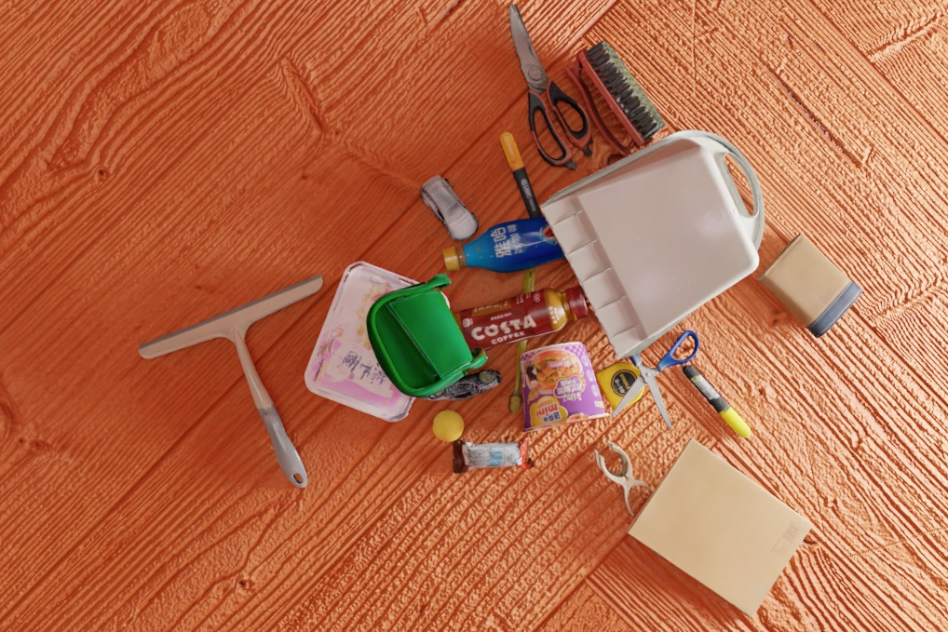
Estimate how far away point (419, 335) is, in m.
0.982
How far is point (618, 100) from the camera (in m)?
1.056
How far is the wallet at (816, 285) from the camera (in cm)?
112.1
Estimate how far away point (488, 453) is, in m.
1.084
